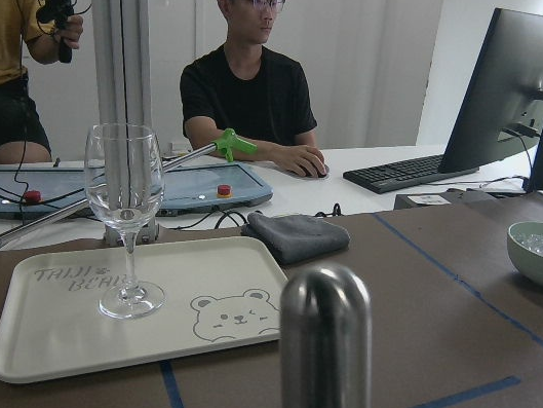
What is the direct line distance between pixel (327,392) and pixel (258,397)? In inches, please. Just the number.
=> 13.3
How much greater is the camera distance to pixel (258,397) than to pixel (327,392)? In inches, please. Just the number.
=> 12.3
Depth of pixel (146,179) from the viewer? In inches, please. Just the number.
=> 18.4
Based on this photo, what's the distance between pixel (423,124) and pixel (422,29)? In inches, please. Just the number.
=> 17.7
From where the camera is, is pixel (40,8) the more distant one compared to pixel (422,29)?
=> Nope
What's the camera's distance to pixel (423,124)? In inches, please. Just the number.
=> 92.6
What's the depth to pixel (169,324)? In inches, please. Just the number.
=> 20.1
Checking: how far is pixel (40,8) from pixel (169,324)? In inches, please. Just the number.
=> 37.4
